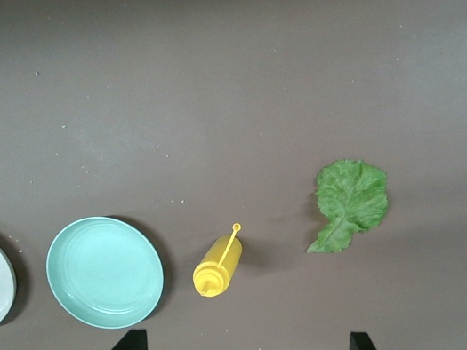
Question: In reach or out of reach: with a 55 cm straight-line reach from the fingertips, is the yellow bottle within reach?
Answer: Yes.

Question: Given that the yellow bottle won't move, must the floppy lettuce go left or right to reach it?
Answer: Left.

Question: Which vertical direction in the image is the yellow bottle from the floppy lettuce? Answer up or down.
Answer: Down.

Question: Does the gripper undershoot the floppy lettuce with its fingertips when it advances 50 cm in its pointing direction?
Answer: No.

